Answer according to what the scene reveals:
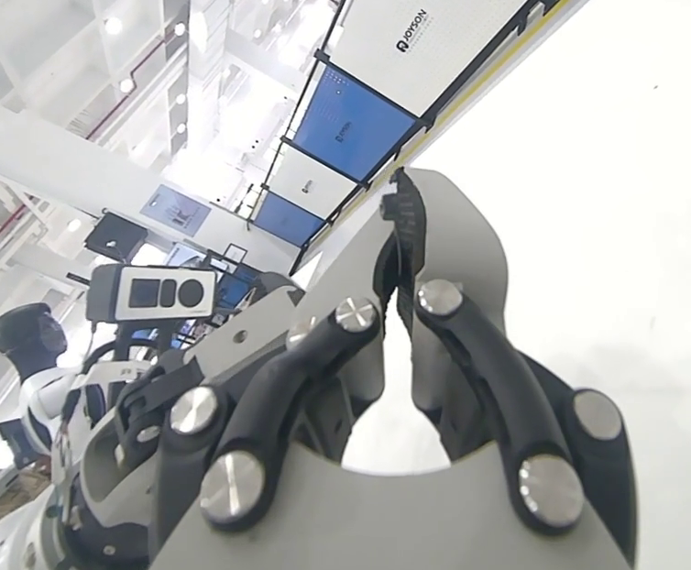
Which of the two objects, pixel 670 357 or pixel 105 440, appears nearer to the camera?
pixel 670 357

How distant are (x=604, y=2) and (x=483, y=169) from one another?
21.3cm

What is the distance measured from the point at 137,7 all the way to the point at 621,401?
804.7 cm

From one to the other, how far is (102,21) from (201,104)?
168.0 centimetres

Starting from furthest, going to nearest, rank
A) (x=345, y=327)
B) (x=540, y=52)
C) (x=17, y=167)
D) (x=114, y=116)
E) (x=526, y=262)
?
(x=114, y=116)
(x=17, y=167)
(x=540, y=52)
(x=526, y=262)
(x=345, y=327)

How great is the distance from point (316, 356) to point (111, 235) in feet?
21.319

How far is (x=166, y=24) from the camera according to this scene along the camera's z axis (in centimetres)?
632.2

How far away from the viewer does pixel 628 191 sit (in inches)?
9.45

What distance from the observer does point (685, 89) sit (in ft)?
0.726

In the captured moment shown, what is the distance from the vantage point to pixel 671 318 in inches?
7.33

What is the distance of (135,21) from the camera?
243.62 inches

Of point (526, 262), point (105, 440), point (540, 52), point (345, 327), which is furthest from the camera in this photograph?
point (540, 52)

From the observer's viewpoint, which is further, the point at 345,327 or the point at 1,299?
the point at 1,299

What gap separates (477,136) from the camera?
0.514 metres

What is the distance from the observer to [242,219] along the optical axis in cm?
603.6

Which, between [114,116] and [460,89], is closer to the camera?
[460,89]

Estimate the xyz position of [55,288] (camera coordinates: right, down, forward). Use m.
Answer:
(-4.089, -0.072, 6.753)

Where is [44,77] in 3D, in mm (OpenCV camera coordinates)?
(-4167, -2983, 5991)

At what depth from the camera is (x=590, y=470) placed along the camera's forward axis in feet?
0.219

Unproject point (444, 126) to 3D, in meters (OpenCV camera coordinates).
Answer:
(0.758, -1.182, 2.806)

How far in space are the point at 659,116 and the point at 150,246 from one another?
6.664m

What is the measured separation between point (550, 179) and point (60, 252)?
757.8 centimetres

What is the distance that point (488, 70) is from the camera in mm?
2401
